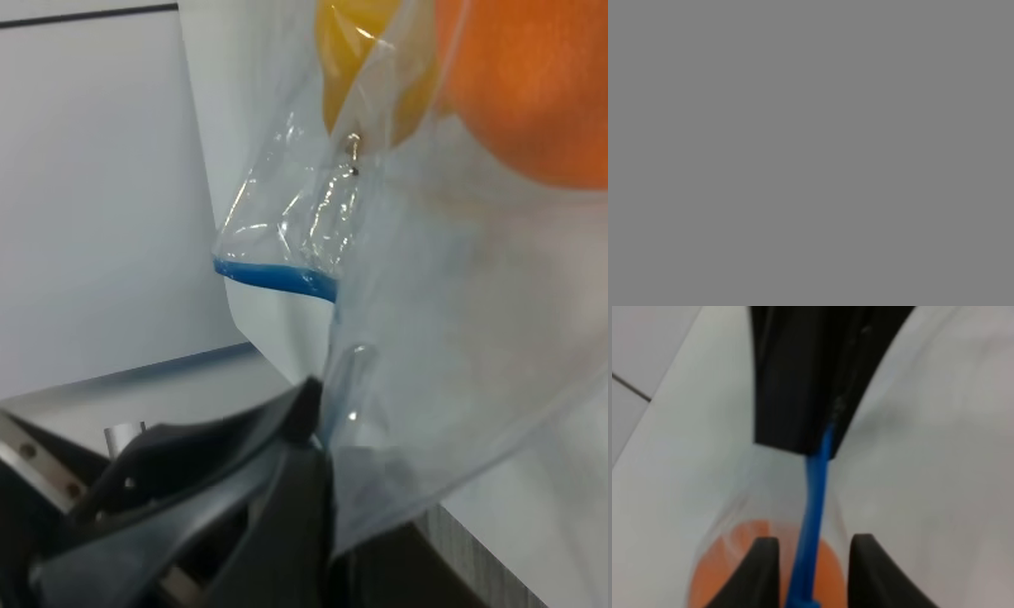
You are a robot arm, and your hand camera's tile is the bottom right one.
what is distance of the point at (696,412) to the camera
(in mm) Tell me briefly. Its depth is about 407 millimeters.
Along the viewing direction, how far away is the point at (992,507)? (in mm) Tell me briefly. It's 232 millimeters away.
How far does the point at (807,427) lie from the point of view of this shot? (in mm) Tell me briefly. It's about 108 millimeters away.
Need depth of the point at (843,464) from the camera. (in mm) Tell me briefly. Its depth is about 296 millimeters.
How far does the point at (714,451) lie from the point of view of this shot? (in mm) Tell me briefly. Its depth is about 371 millimeters.
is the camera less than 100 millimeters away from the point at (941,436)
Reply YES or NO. NO
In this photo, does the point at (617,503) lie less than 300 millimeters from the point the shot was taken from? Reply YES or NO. NO
